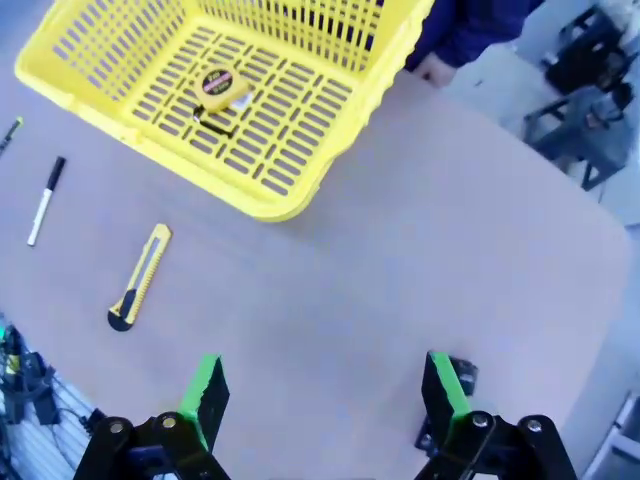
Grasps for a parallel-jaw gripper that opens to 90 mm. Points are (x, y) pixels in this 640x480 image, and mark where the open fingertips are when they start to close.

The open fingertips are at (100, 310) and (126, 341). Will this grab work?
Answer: No

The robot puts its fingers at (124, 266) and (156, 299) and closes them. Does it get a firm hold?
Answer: Yes

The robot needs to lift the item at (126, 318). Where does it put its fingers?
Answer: [[126, 268], [155, 291]]

